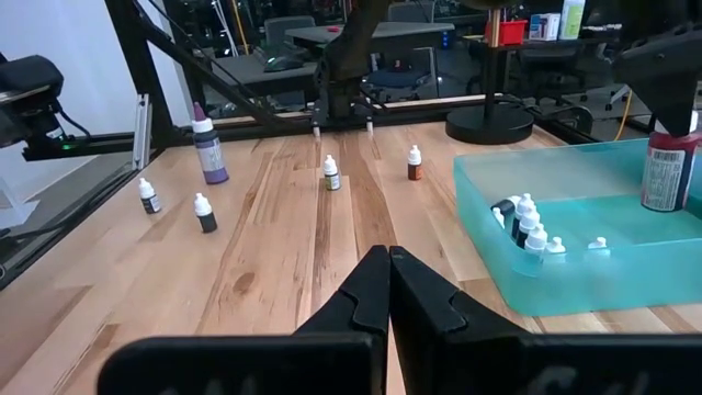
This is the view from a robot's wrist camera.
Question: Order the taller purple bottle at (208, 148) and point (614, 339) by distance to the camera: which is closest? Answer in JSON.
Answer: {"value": "point (614, 339)"}

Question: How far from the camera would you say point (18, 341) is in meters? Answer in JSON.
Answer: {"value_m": 0.297}

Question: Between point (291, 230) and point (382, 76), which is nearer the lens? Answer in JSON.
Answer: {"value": "point (291, 230)"}

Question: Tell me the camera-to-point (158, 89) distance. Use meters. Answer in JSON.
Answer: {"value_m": 0.692}

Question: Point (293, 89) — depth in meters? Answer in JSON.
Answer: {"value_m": 1.067}

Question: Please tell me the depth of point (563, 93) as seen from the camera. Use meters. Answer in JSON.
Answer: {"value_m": 3.425}

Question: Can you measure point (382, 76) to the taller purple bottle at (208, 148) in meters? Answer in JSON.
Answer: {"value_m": 2.915}

